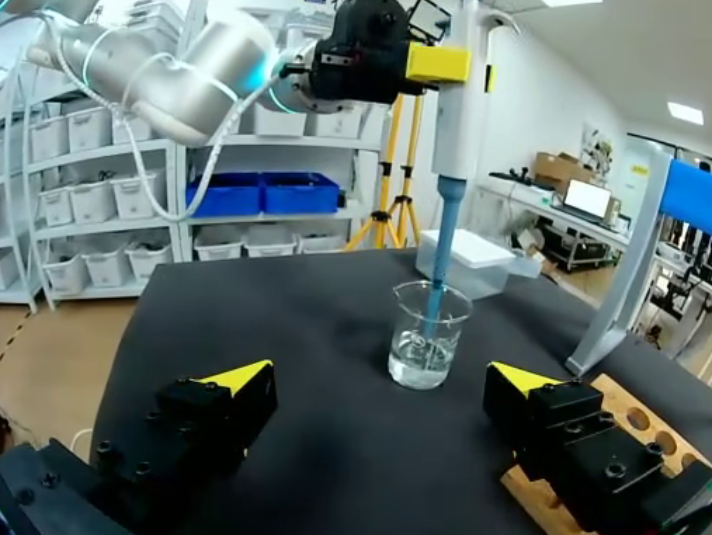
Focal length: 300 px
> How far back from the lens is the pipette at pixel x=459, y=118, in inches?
About 6.4 inches.
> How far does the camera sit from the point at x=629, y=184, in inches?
About 146.0 inches.
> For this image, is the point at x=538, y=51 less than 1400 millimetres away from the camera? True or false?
False.
